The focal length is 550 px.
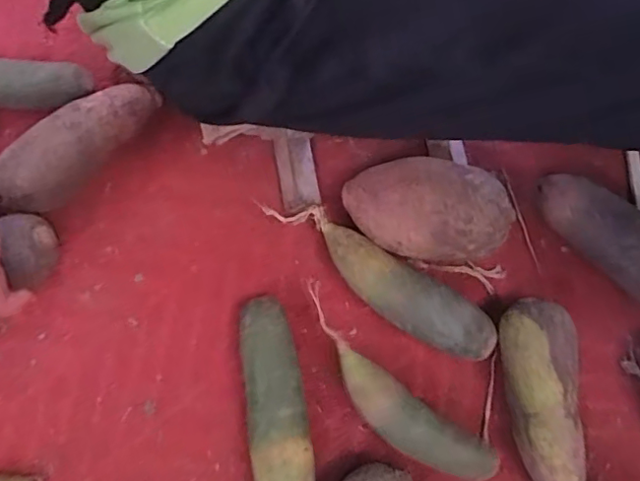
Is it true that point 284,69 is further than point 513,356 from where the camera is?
No

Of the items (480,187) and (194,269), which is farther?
(194,269)

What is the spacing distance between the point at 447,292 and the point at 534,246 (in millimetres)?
121

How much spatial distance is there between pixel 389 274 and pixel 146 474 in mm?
295

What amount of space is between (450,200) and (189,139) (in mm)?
309

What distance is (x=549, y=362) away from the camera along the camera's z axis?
475 mm

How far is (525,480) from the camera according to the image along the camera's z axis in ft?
1.70

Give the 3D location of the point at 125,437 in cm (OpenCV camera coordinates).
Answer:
(-18.2, 18.5, 56.9)

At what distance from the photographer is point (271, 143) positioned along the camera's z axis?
61.9cm

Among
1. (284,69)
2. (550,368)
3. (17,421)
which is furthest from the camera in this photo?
(17,421)

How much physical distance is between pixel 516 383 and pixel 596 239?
0.15 metres

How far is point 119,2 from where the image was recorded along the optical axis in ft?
0.96

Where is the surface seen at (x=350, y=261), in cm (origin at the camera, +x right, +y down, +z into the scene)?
(3.0, 1.9, 52.9)

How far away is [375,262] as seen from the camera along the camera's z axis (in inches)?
20.54

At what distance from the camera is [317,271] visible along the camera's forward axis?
58.0 centimetres

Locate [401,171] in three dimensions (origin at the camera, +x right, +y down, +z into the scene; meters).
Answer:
(0.078, -0.066, 0.516)

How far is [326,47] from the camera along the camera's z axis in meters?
0.26

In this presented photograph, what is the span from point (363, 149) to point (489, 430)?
0.31 metres

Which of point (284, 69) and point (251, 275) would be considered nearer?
point (284, 69)

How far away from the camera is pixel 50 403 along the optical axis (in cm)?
57.9

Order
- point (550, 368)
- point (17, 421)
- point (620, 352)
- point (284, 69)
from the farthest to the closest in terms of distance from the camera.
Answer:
point (17, 421)
point (620, 352)
point (550, 368)
point (284, 69)

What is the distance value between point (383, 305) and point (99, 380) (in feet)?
0.94

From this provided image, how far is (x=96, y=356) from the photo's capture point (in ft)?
1.92
